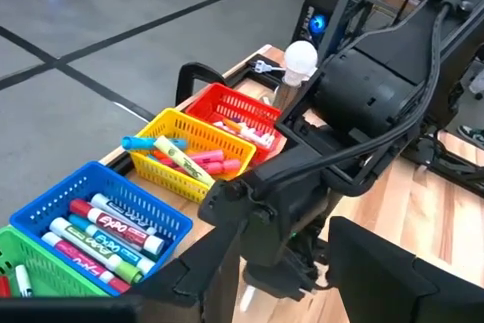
Is the red-capped marker at <143, 240> leftward or rightward of the gripper?
A. right B. left
Answer: B
Is the green marker at <61, 227> leftward or rightward of the gripper?
A. left B. right
Answer: A
Is the blue bin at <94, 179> leftward or rightward of the gripper?
A. left B. right
Answer: A
Does the hand have to go higher or lower in its camera image to point at the red-capped marker at <143, 240>?
A. down B. up
Answer: A
Ignoring left-right and up-down, how far ahead of the fingers along the gripper's pointing direction is the red-capped marker at <143, 240>?
A. 23.7 inches B. 38.9 inches C. 14.4 inches D. 8.8 inches
Answer: D
